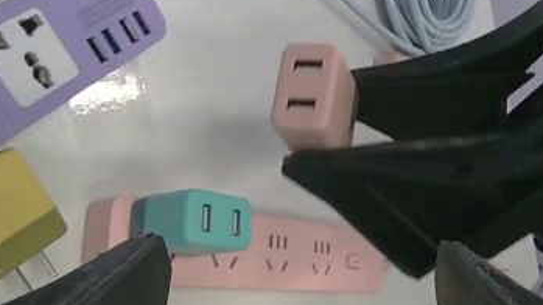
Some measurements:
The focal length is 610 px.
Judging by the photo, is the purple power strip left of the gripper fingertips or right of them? left
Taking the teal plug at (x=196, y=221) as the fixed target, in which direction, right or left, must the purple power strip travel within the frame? right
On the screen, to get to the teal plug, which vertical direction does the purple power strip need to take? down
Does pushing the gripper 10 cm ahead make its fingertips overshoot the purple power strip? no
